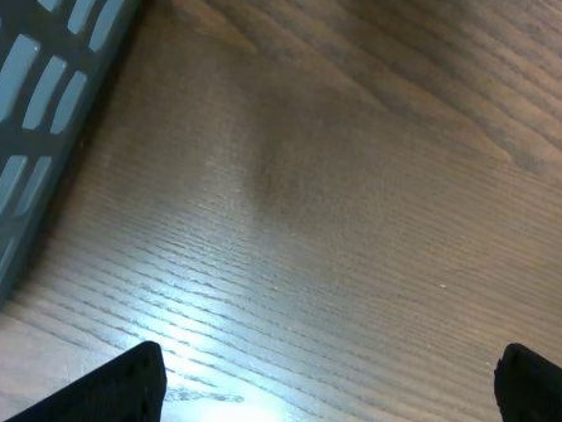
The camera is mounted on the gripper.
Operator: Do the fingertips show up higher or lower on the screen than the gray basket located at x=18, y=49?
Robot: lower
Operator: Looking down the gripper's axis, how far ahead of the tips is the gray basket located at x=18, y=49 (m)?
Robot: 0.052
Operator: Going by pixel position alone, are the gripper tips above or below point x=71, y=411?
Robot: above
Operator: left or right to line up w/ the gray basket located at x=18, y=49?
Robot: left
